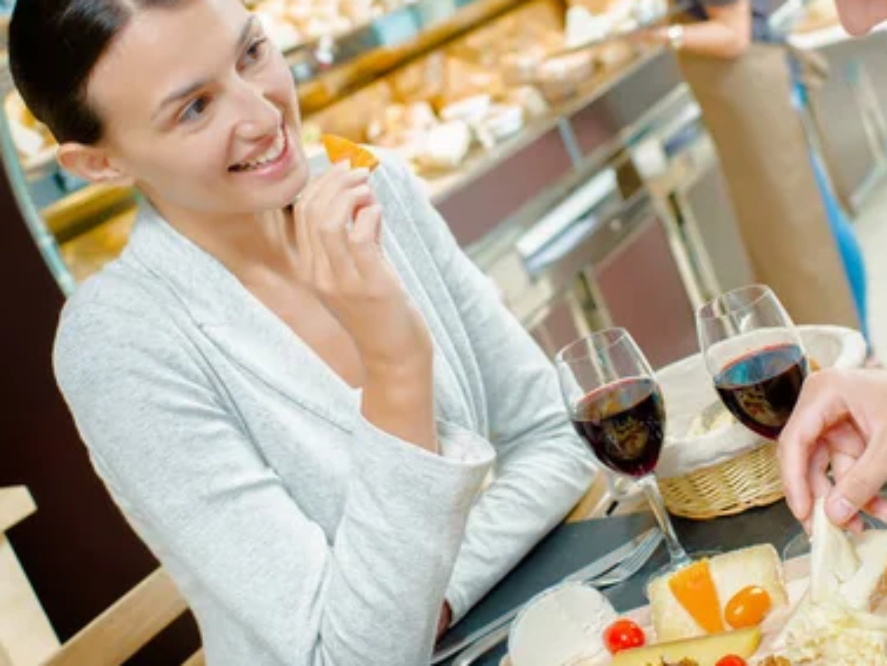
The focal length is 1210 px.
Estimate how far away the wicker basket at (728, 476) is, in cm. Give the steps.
Edge pixels: (665, 505), (780, 469)
Actual span ≈ 12.8 cm
Span in the image = √((780 − 665)² + (505 − 469)²) = 121 px
Depth = focal length × actual span / span in the image = 1210 × 12.8 / 121 = 128.0 cm
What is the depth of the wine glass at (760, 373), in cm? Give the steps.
Edge pixels: (705, 303), (776, 442)
Actual span ≈ 15.7 cm
Span in the image = √((776 − 705)² + (442 − 303)²) = 156 px
Depth = focal length × actual span / span in the image = 1210 × 15.7 / 156 = 121.8 cm
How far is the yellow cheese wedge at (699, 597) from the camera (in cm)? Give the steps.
Edge pixels: (685, 565), (708, 633)
Actual span ≈ 6.4 cm
Span in the image = √((708 − 685)² + (633 − 565)²) = 72 px
Depth = focal length × actual span / span in the image = 1210 × 6.4 / 72 = 107.6 cm
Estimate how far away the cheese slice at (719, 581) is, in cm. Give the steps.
Edge pixels: (649, 612), (784, 579)
Actual span ≈ 12.5 cm
Span in the image = √((784 − 649)² + (612 − 579)²) = 139 px
Depth = focal length × actual span / span in the image = 1210 × 12.5 / 139 = 108.8 cm
